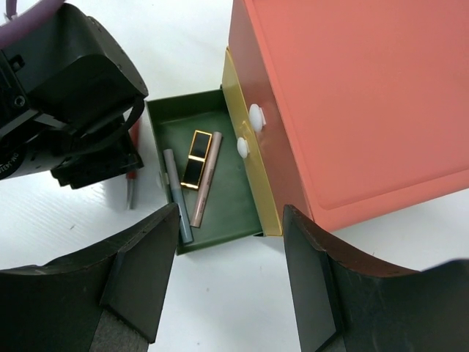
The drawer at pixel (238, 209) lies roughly 24 centimetres from the fingertips.
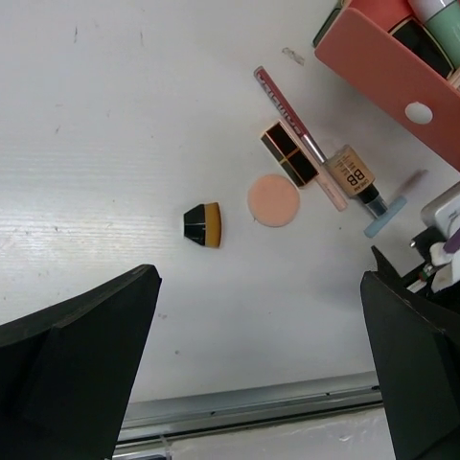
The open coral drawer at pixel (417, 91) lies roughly 21 centimetres from the fingertips.
